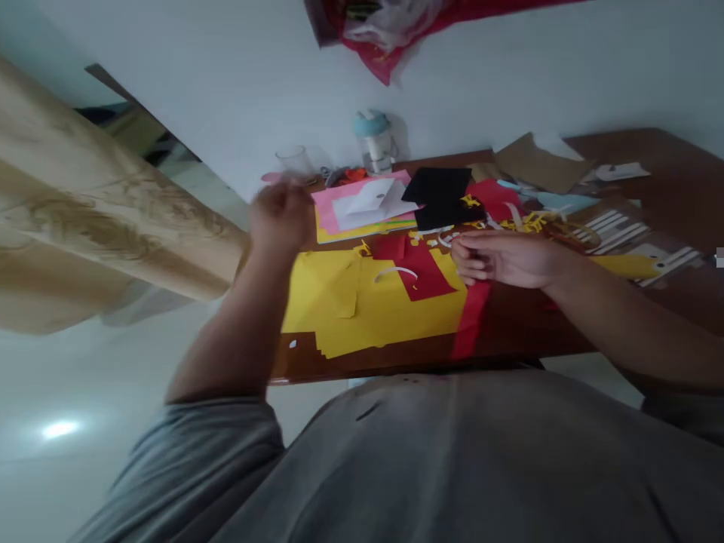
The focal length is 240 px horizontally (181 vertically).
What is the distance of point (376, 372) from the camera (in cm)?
41.4

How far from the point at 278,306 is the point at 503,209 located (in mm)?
506

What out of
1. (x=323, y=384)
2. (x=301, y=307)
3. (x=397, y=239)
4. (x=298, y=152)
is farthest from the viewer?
(x=298, y=152)

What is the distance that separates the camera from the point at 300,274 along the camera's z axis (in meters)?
0.540

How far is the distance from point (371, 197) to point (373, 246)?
18.6 centimetres

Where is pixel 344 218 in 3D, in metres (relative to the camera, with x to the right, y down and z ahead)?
(-0.041, -0.179, 0.610)

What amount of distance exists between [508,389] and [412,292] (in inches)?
10.21

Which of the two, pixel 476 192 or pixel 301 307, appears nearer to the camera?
pixel 301 307

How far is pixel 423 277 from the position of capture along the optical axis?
0.476 metres

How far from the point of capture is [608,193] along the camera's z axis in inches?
18.96

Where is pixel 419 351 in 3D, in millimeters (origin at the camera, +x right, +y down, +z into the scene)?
(102, 189, 412)

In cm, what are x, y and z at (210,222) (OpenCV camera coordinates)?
(-53.1, -23.1, 92.0)

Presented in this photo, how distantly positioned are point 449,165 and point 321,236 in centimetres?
45.1

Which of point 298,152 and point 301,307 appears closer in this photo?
point 301,307

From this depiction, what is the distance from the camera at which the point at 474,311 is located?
304 mm

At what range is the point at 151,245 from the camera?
3.275ft

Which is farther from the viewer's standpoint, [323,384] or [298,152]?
[298,152]

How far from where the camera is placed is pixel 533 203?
1.654ft

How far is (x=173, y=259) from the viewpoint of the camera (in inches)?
41.58

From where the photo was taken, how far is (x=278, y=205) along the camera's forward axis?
292 millimetres

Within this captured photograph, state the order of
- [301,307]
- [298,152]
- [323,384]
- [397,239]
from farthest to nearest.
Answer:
[298,152] → [397,239] → [301,307] → [323,384]

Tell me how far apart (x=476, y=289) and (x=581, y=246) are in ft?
1.025

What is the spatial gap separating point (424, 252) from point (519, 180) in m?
0.384
